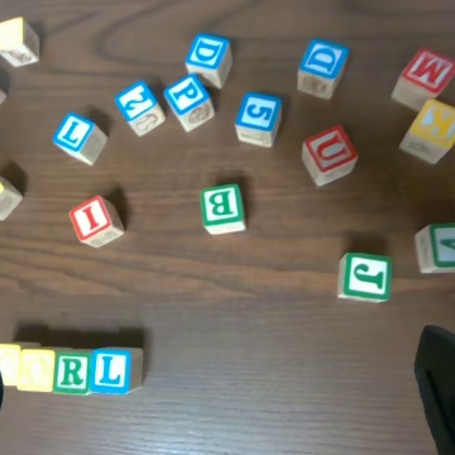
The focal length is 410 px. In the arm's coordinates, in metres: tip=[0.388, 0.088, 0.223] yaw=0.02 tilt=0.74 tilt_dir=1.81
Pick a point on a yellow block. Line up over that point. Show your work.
Yellow block: pixel (440, 121)
Going straight down, the gripper lands at: (256, 357)
Error right in the image ≈ 0.141 m
Error up in the image ≈ 0.163 m
Image right, in the arm's axes = (cos(yaw), sin(yaw)) = (cos(0.02), sin(0.02)) = (1.000, 0.020)
Image up, in the arm's axes = (-sin(yaw), cos(yaw)) = (-0.020, 1.000)
Move = error right × image right + error up × image up = 0.141 × (1.000, 0.020) + 0.163 × (-0.020, 1.000) = (0.138, 0.166) m
Target = tip + move = (0.388, 0.088) + (0.138, 0.166) = (0.526, 0.254) m
Distance to move = √(0.138² + 0.166²) = 0.216 m
Lined up before the move (within 0.02 m)? 0.216 ≥ 0.02, so no
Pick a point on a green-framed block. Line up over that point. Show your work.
Green-framed block: pixel (367, 269)
Going straight down, the gripper lands at: (256, 357)
Error right in the image ≈ 0.080 m
Error up in the image ≈ 0.058 m
Image right, in the arm's axes = (cos(yaw), sin(yaw)) = (cos(0.02), sin(0.02)) = (1.000, 0.020)
Image up, in the arm's axes = (-sin(yaw), cos(yaw)) = (-0.020, 1.000)
Move = error right × image right + error up × image up = 0.080 × (1.000, 0.020) + 0.058 × (-0.020, 1.000) = (0.079, 0.060) m
Target = tip + move = (0.388, 0.088) + (0.079, 0.060) = (0.467, 0.148) m
Distance to move = √(0.079² + 0.060²) = 0.099 m
Lined up before the move (within 0.02 m)? 0.099 ≥ 0.02, so no
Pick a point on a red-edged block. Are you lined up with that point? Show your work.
Red-edged block: pixel (431, 68)
Going straight down, the gripper lands at: (256, 357)
Error right in the image ≈ 0.141 m
Error up in the image ≈ 0.206 m
Image right, in the arm's axes = (cos(yaw), sin(yaw)) = (cos(0.02), sin(0.02)) = (1.000, 0.020)
Image up, in the arm's axes = (-sin(yaw), cos(yaw)) = (-0.020, 1.000)
Move = error right × image right + error up × image up = 0.141 × (1.000, 0.020) + 0.206 × (-0.020, 1.000) = (0.137, 0.209) m
Target = tip + move = (0.388, 0.088) + (0.137, 0.209) = (0.525, 0.297) m
Distance to move = √(0.137² + 0.209²) = 0.250 m
Lined up (within 0.02 m)? 0.250 ≥ 0.02, so no
